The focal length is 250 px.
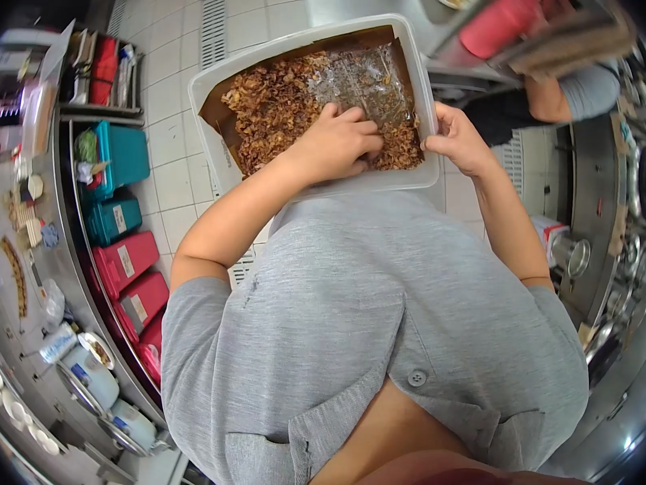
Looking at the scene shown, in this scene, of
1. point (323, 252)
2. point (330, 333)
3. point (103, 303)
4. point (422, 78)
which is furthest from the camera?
point (103, 303)

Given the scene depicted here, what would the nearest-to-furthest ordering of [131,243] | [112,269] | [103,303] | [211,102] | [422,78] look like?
[422,78] → [211,102] → [103,303] → [112,269] → [131,243]

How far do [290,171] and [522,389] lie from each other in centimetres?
34.4

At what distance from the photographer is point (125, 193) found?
1.35 meters

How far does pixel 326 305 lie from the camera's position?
185mm

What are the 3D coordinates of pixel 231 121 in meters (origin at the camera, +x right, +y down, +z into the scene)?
(-0.163, -0.215, 0.386)

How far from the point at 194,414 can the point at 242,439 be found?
0.155 feet

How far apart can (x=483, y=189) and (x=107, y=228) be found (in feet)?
5.57

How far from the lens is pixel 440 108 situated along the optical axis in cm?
27.9

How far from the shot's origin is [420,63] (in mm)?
241

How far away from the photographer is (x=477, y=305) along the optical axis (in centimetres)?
16.2

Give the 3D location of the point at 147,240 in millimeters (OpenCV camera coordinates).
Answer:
(-1200, -17, 1389)

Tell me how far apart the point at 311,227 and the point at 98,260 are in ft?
4.70

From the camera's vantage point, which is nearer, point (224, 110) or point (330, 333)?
point (330, 333)

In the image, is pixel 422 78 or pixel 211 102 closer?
pixel 422 78

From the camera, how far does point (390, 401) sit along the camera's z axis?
0.430 ft

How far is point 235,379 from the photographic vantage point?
160 millimetres

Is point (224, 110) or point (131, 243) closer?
point (224, 110)

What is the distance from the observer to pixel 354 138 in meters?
0.32

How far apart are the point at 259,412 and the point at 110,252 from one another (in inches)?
59.12

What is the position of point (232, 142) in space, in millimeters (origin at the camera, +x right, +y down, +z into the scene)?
(-165, -182, 406)

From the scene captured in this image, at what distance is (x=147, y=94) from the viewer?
114.3 cm

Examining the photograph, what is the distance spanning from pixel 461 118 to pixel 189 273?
0.43 meters
